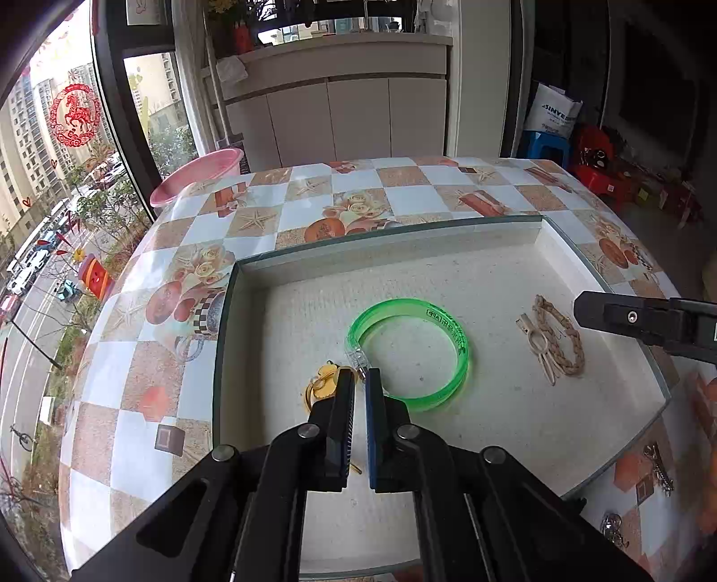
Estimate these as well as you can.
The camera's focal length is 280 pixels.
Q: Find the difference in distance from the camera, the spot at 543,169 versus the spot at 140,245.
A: About 92mm.
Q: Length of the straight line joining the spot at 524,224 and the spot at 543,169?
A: Roughly 282mm in a straight line.
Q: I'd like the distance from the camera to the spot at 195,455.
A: It's 137mm away.
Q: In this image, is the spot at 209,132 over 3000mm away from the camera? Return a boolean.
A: false
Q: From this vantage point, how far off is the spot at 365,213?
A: It's roughly 290mm from the lens.
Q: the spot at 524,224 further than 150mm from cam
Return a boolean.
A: true
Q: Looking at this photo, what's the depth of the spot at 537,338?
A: Somewhere near 173mm.
